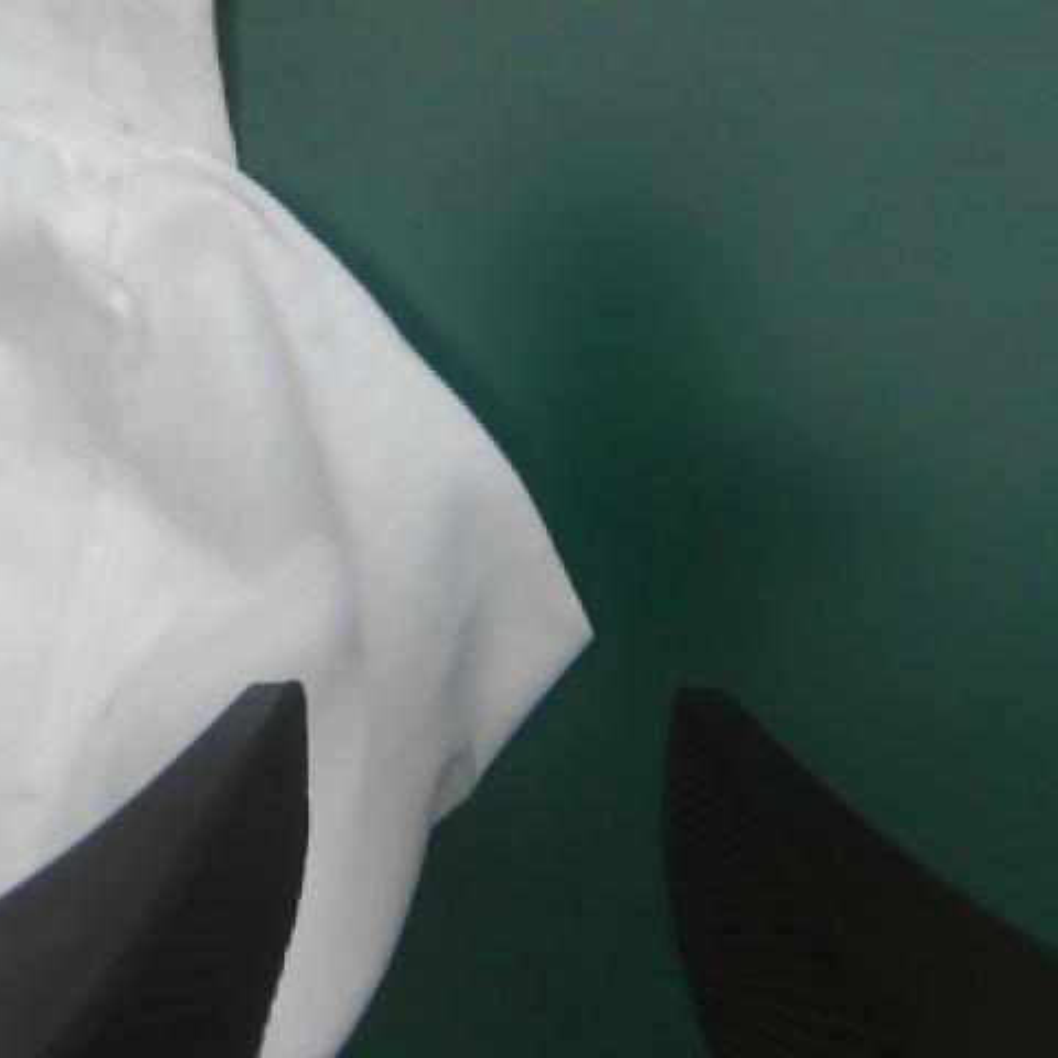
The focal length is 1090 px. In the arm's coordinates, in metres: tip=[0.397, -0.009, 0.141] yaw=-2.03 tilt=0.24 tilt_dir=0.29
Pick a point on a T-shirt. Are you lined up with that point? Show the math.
T-shirt: pixel (38, 441)
Spot straight below the gripper: (540, 606)
Gap right in the picture ≈ -0.087 m
Gap up in the picture ≈ 0.024 m
Picture right, in the arm's axes = (cos(yaw), sin(yaw)) = (cos(-2.03), sin(-2.03)) = (-0.443, -0.896)
Picture up, in the arm's axes = (-sin(yaw), cos(yaw)) = (0.896, -0.443)
Move = gap right * picture right + gap up * picture up = -0.087 * (-0.443, -0.896) + 0.024 * (0.896, -0.443) = (0.060, 0.067) m
Target = tip + move = (0.397, -0.009) + (0.060, 0.067) = (0.457, 0.058) m
Distance to move = sqrt(0.060^2 + 0.067^2) = 0.090 m
Lined up (within 0.02 m)? 0.090 >= 0.02, so no
